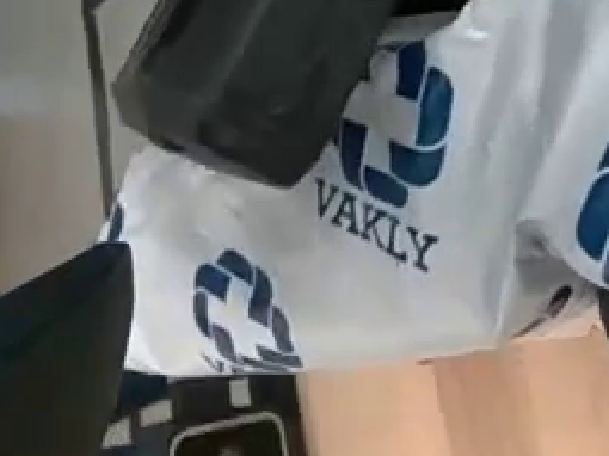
What's the distance between the spot at [588, 115] and the spot at [111, 261]? Answer in centimetres. Format: JSON -> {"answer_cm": 6.0}
The spot at [397, 395] is how far from the camera? Answer in centimetres. Format: JSON -> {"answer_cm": 24.8}
How far does the spot at [443, 158] lie from the point of view of this shot? Answer in centimetres. Format: JSON -> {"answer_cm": 10.1}
Is the spot at [111, 261] more than 5 cm from where the picture was taken? Format: JSON -> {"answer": true}
Seen from the camera, which is farther off, the spot at [466, 454] or the spot at [588, 115]? Format: JSON -> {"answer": "spot at [466, 454]"}
Estimate the distance from the camera to the spot at [29, 368]. Answer in centimetres. Format: JSON -> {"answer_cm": 7.5}
